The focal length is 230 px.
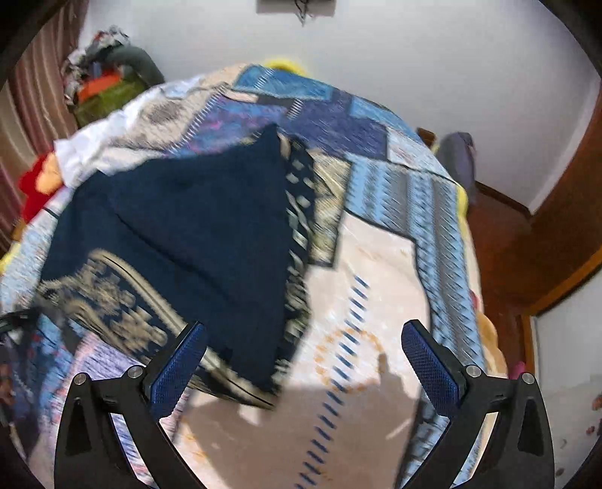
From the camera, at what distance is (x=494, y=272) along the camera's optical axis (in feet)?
3.061

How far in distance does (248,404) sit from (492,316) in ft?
3.786

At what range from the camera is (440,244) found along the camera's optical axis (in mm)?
256

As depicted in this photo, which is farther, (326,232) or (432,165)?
(432,165)

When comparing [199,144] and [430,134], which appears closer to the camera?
[199,144]

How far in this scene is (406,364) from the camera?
0.158 meters

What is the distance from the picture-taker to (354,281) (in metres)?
0.207

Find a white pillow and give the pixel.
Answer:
[94,147]

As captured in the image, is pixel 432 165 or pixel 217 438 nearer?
pixel 217 438

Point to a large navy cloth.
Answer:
(203, 225)

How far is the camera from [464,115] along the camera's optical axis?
95.7cm

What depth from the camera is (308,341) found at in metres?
0.177

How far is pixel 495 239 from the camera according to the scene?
107.5cm

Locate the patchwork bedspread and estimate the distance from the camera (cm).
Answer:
(376, 301), 19.5 cm

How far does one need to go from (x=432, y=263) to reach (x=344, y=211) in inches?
4.82

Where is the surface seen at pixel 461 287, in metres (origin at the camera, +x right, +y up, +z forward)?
(0.187, -0.041, 0.225)

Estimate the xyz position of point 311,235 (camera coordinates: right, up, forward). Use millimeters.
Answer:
(8, 17, 226)

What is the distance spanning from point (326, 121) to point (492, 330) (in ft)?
1.476

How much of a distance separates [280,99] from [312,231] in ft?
1.416

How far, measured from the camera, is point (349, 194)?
0.277 m
